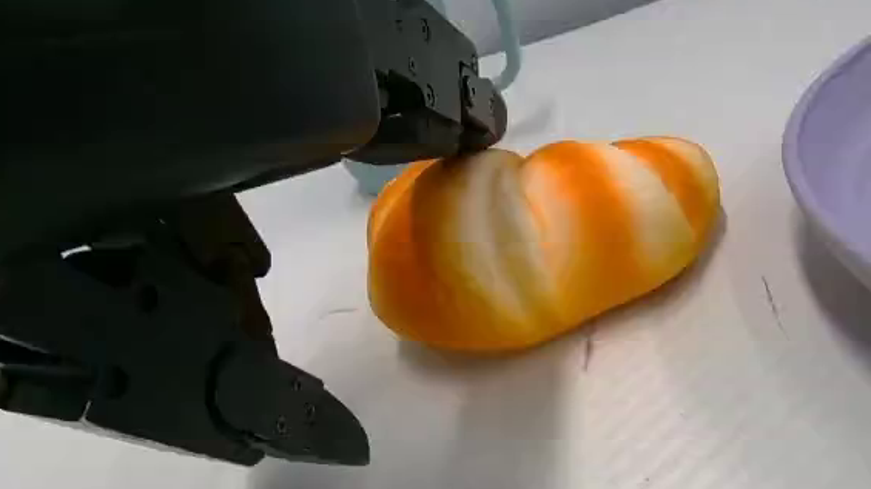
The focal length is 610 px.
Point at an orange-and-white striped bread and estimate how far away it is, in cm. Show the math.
Location: (503, 249)
Edge pixels: (370, 263), (711, 227)
Apparent size = sqrt((711 - 370)**2 + (263 - 227)**2) = 343 px
True size ~ 9.3 cm
Depth = focal length * true size / apparent size = 610 * 9.3 / 343 = 16.5 cm
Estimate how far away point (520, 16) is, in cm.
43.8
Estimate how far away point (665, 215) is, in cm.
15.6
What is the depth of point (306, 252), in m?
0.30
